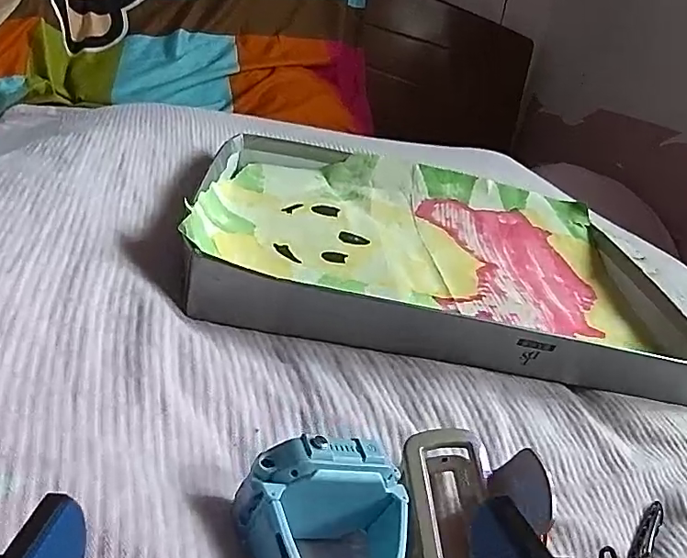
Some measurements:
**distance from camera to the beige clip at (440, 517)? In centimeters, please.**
18.0 cm.

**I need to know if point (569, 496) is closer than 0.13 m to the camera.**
No.

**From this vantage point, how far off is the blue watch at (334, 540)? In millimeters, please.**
179 mm, roughly.

